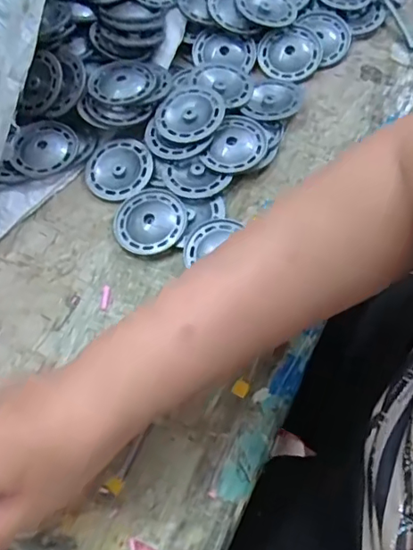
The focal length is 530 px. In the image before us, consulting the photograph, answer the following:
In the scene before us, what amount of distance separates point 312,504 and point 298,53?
382 mm

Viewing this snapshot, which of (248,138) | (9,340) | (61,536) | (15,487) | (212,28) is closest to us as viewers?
(15,487)

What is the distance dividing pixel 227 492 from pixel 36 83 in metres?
0.359

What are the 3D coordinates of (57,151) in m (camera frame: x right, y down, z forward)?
(-0.126, -0.104, 0.441)

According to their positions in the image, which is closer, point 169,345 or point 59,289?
point 169,345

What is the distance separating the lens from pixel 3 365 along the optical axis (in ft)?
1.249

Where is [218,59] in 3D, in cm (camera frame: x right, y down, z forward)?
(1.1, -19.5, 47.4)

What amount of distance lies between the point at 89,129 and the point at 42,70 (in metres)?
0.064

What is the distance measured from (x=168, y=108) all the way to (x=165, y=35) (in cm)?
8.8

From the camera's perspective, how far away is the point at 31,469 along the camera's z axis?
259 mm

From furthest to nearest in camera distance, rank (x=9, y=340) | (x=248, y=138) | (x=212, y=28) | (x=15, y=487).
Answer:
(x=212, y=28), (x=248, y=138), (x=9, y=340), (x=15, y=487)

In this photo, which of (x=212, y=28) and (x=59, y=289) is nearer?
(x=59, y=289)

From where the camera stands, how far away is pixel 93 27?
47.3 centimetres

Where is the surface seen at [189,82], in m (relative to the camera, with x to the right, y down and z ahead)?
(-0.015, -0.167, 0.453)

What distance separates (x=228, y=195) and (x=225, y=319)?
0.599 feet

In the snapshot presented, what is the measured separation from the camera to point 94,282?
1.323 feet

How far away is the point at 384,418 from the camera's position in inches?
13.13

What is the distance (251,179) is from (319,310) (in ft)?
0.589

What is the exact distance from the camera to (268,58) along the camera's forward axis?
1.569 feet

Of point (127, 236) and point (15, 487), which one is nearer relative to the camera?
point (15, 487)

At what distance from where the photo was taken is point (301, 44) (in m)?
0.479

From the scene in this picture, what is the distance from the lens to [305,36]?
48.2cm

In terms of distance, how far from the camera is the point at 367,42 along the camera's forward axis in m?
0.486
